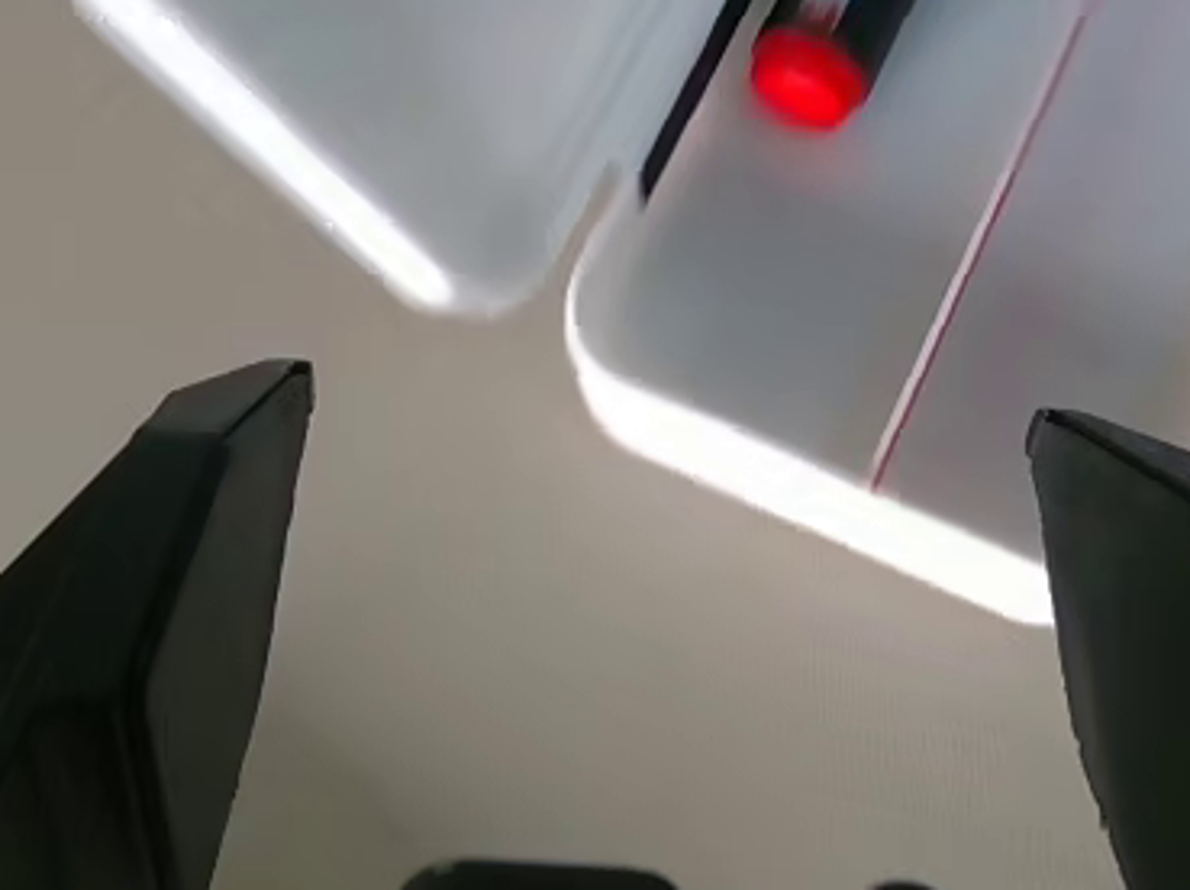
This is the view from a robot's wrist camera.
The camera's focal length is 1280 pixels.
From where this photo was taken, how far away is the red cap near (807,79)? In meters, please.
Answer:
Roughly 0.184 m.
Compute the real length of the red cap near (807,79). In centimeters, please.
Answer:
It measures roughly 1.7 cm.
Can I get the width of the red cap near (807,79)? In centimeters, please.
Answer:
Around 1.2 cm, I'd say.
